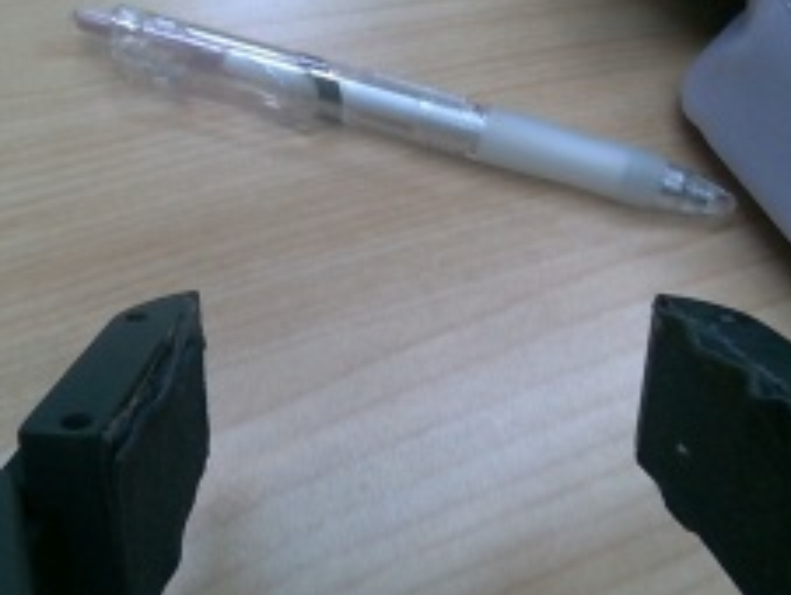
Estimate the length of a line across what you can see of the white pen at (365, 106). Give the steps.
Real size ~ 14.7 cm
Endpoints: (85, 31), (734, 205)
Size in pixels = sqrt((734 - 85)**2 + (205 - 31)**2) = 672 px
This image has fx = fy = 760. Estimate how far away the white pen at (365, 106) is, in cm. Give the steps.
Distance from the camera = focal length * real size / size in pixels = 760 * 14.7 / 672 = 16.6 cm
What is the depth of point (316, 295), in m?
0.148
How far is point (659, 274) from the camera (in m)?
0.155
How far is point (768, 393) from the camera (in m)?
0.072
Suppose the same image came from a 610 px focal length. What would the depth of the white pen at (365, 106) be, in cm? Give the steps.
Distance from the camera = focal length * real size / size in pixels = 610 * 14.7 / 672 = 13.3 cm
